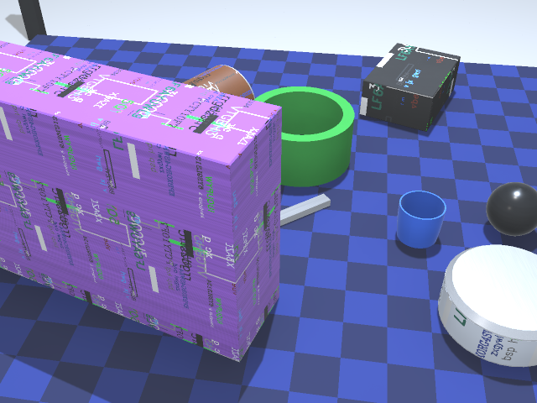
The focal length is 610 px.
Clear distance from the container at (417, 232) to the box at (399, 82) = 5.5 in
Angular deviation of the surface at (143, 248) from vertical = 0 deg
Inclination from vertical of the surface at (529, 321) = 90 deg
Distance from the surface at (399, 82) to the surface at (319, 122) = 3.7 in
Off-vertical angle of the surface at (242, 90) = 40 deg
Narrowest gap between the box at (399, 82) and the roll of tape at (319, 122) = 2.1 in
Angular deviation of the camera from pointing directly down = 51 deg
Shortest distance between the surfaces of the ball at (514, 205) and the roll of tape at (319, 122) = 5.0 in
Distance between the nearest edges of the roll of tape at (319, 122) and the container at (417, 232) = 3.1 in
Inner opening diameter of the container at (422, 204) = 1.3 in
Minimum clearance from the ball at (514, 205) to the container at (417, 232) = 1.5 in
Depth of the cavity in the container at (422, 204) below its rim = 1.1 in
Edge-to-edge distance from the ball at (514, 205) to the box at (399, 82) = 5.1 in
